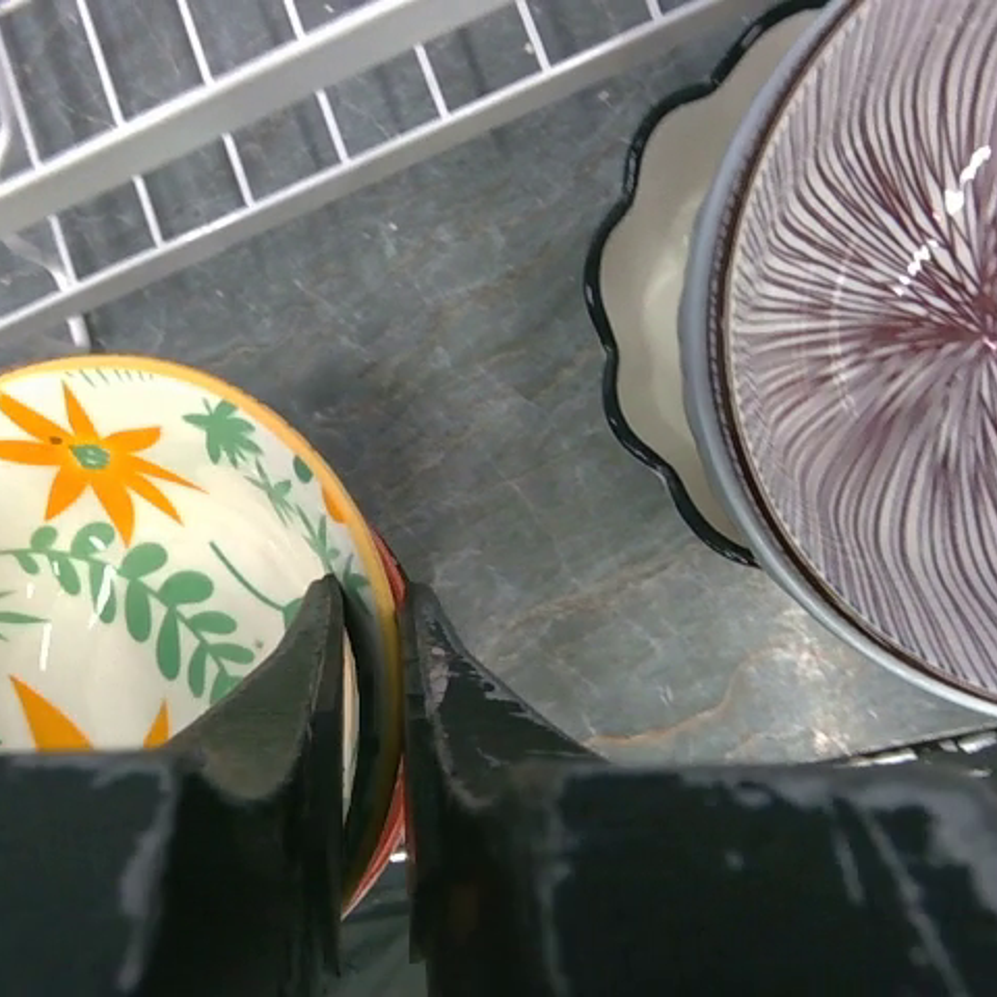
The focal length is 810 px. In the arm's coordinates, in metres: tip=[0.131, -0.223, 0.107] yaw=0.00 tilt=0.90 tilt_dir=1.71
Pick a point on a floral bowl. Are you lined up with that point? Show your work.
Floral bowl: at (96, 539)
Where the gripper would land if it went straight down: (435, 564)
Gap right in the image ≈ -0.061 m
Gap up in the image ≈ 0.011 m
Image right, in the arm's axes = (cos(yaw), sin(yaw)) = (cos(0.00), sin(0.00)) = (1.000, 0.000)
Image up, in the arm's axes = (-sin(yaw), cos(yaw)) = (0.000, 1.000)
Move = gap right · image right + gap up · image up = -0.061 · (1.000, 0.000) + 0.011 · (0.000, 1.000) = (-0.061, 0.011) m
Goal = tip + move = (0.131, -0.223) + (-0.061, 0.011) = (0.070, -0.212) m
Distance to move = √((-0.061)² + 0.011²) = 0.062 m
Lined up (within 0.02 m)? 0.062 ≥ 0.02, so no
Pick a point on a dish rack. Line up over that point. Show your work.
Dish rack: at (337, 40)
Where the gripper would land if it went straight down: (435, 564)
Gap right in the image ≈ -0.003 m
Gap up in the image ≈ 0.095 m
Image right, in the arm's axes = (cos(yaw), sin(yaw)) = (cos(0.00), sin(0.00)) = (1.000, 0.000)
Image up, in the arm's axes = (-sin(yaw), cos(yaw)) = (0.000, 1.000)
Move = gap right · image right + gap up · image up = -0.003 · (1.000, 0.000) + 0.095 · (0.000, 1.000) = (-0.003, 0.095) m
Goal = tip + move = (0.131, -0.223) + (-0.003, 0.095) = (0.128, -0.128) m
Distance to move = √((-0.003)² + 0.095²) = 0.095 m
Lined up before the move (within 0.02 m)? 0.095 ≥ 0.02, so no
